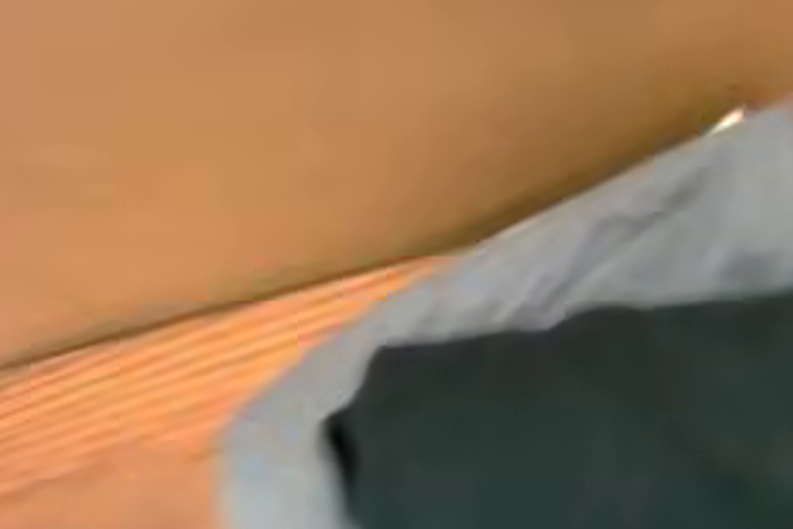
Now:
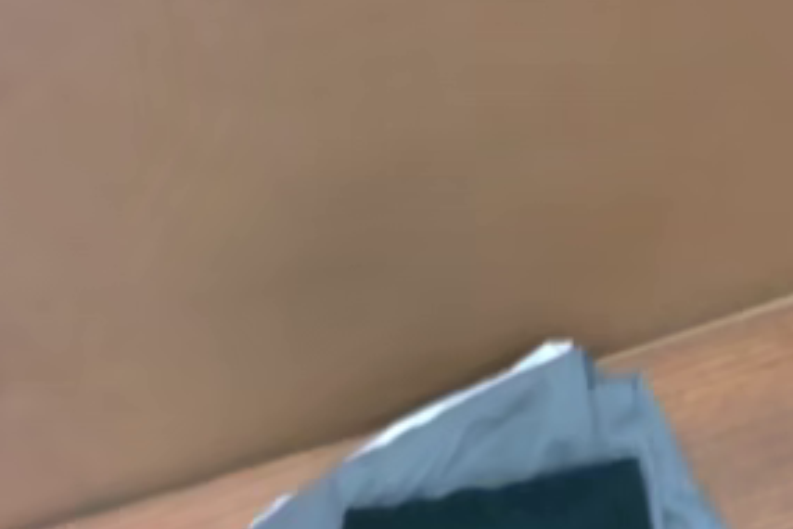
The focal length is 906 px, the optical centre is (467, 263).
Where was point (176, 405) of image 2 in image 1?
[177, 193]
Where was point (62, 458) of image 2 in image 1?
[40, 260]
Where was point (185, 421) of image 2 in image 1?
[197, 216]
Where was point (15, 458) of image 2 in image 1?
out of view
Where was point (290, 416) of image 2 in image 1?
[351, 212]
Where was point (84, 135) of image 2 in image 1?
out of view
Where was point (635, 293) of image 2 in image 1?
out of view
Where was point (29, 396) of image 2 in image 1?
out of view
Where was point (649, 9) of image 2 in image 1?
out of view
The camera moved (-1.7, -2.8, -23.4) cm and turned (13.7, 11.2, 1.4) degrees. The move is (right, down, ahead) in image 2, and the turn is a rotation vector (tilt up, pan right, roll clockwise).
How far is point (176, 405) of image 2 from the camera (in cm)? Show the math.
In image 1: (177, 193)
Lens distortion: small
Corrected for the turn = (177, 193) rotated by (-13.7, -11.2, -1.4) degrees = (-39, 426)
Shift in x = -39 - 176 = -215 px
Pixels from centre = -39 - 467 = -506 px
Depth = (focal length * move right - pixels from centre * move ahead) / shift = (906 * (-1.7) - (-506) * (-23.4)) / (-215) = (-1540.2 - 11840.4) / (-215) = -13380.6 / (-215) = 62.2 cm
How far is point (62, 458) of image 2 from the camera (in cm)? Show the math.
In image 1: (40, 260)
Lens distortion: small
Corrected for the turn = (40, 260) rotated by (-13.7, -11.2, -1.4) degrees = (-219, 510)
Shift in x = -219 - 62 = -281 px
Pixels from centre = -219 - 467 = -686 px
Depth = (focal length * move right - pixels from centre * move ahead) / shift = (906 * (-1.7) - (-686) * (-23.4)) / (-281) = (-1540.2 - 16052.4) / (-281) = -17592.6 / (-281) = 62.6 cm
